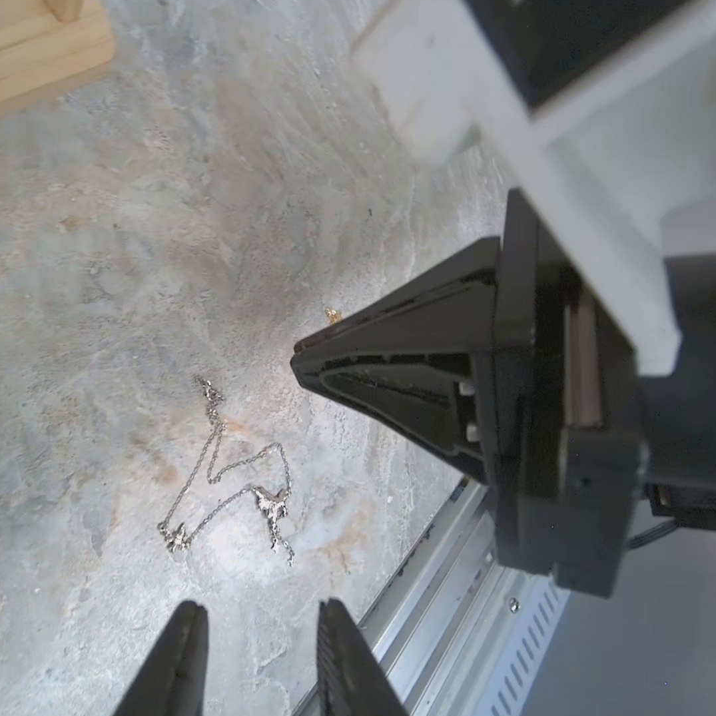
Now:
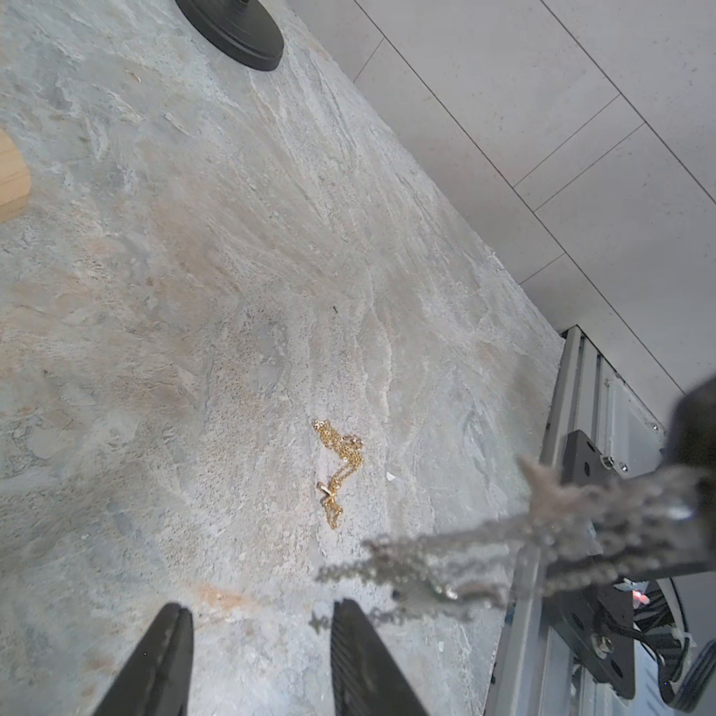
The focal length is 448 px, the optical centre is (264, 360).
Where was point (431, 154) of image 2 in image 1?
hidden
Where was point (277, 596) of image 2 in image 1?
[269, 432]
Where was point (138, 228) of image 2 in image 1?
[202, 104]
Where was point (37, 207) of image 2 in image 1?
[117, 72]
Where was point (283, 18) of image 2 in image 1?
out of view
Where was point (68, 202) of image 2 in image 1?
[144, 70]
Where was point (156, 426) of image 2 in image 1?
[196, 286]
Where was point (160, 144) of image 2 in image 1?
[233, 13]
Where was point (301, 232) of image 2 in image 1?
[355, 128]
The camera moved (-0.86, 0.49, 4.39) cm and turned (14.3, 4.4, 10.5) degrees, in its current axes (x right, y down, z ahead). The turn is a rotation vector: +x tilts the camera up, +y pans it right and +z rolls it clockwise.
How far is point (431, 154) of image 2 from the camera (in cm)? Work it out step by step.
Match in image 1: hidden, so can't triangulate
Depth ≈ 57.3 cm
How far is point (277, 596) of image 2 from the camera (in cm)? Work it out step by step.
Match in image 1: (269, 432)
Lens distortion: small, but non-square pixels can throw off triangulation
Depth ≈ 18.9 cm
